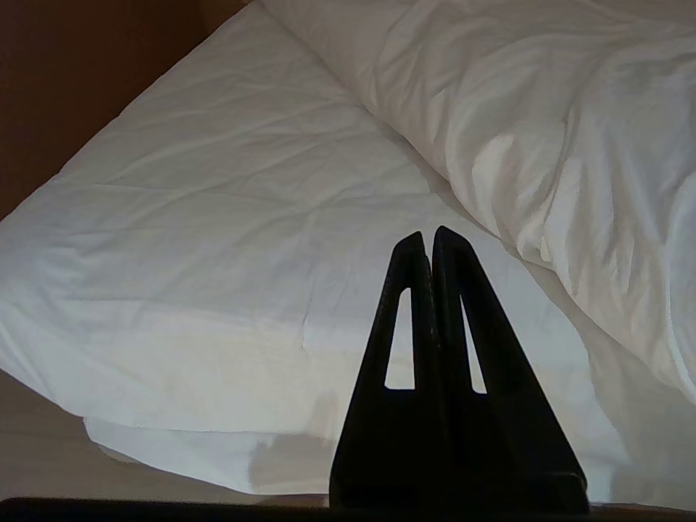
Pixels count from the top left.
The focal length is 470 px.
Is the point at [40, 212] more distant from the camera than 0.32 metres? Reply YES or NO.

YES

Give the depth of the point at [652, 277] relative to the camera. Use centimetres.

30.6 centimetres

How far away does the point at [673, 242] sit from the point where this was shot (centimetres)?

30.0 centimetres

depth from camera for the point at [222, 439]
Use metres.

0.579 metres

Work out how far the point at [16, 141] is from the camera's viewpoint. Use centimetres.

142.9 centimetres

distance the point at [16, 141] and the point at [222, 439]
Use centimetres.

128.4 centimetres

